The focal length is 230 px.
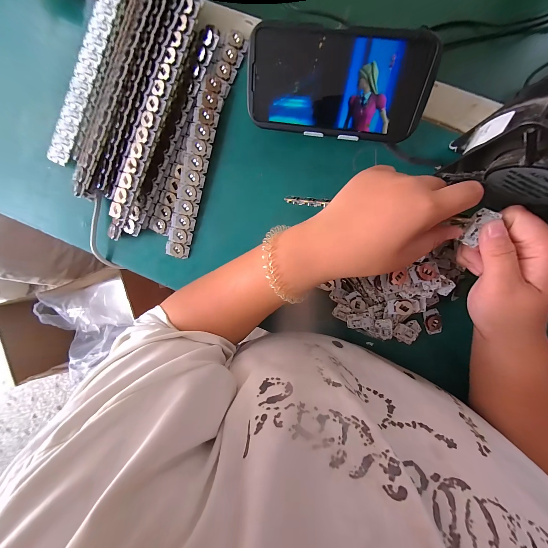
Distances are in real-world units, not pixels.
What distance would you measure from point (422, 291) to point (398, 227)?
0.129 meters

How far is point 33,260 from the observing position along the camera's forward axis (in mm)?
747

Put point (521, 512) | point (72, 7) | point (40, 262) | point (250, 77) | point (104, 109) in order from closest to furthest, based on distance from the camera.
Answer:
point (521, 512)
point (250, 77)
point (104, 109)
point (72, 7)
point (40, 262)

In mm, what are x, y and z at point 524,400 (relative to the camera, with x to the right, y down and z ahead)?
(219, 111, 205)

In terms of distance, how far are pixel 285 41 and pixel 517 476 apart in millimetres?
407

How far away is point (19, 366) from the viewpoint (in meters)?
0.854

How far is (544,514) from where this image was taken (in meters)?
0.155

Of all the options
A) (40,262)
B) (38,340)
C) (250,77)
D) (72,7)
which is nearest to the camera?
(250,77)

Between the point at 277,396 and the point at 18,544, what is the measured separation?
0.413ft

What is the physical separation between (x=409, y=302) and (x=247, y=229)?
0.676ft

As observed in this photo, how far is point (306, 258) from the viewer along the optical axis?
191mm

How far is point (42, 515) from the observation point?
97 mm

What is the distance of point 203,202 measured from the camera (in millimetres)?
297

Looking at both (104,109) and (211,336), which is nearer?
(211,336)

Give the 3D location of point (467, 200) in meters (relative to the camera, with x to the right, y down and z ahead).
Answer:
(0.134, -0.051, 0.163)

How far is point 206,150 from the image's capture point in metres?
0.285

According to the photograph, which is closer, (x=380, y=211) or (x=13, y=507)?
(x=13, y=507)

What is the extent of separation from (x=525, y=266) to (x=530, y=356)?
0.256ft

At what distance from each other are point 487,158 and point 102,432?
36.7 centimetres

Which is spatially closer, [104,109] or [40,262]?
[104,109]

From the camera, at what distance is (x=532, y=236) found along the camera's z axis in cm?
17.4

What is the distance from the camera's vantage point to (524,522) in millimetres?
148

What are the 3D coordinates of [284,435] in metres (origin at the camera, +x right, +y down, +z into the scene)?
(0.006, 0.099, 0.144)
